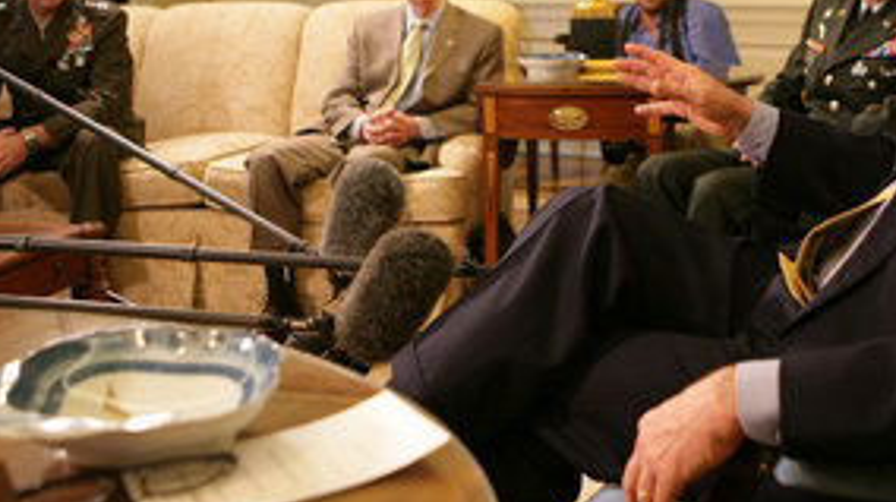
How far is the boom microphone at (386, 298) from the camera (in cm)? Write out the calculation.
Edges: (432, 232), (350, 363)
Real span across the view ≈ 18.3 cm
Span in the image = √((432 - 350)² + (363 - 232)²) = 155 px
Focal length ≈ 1010 px
Depth = focal length × real span / span in the image = 1010 × 18.3 / 155 = 119.2 cm
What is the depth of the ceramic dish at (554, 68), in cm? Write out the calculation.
Edges: (520, 69), (582, 66)
Real span across the view ≈ 16.3 cm
Span in the image = √((582 - 520)² + (69 - 66)²) = 62 px
Depth = focal length × real span / span in the image = 1010 × 16.3 / 62 = 265.5 cm
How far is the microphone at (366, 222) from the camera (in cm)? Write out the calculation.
Edges: (361, 155), (333, 298)
Real span across the view ≈ 20.6 cm
Span in the image = √((361 - 333)² + (298 - 155)²) = 146 px
Depth = focal length × real span / span in the image = 1010 × 20.6 / 146 = 142.5 cm
